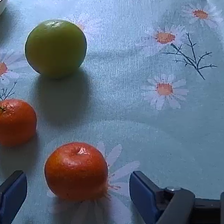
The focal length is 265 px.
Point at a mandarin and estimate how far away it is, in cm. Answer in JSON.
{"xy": [76, 171], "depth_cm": 14.0}
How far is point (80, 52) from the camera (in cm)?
21.2
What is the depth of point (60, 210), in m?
0.161
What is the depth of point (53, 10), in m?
0.313
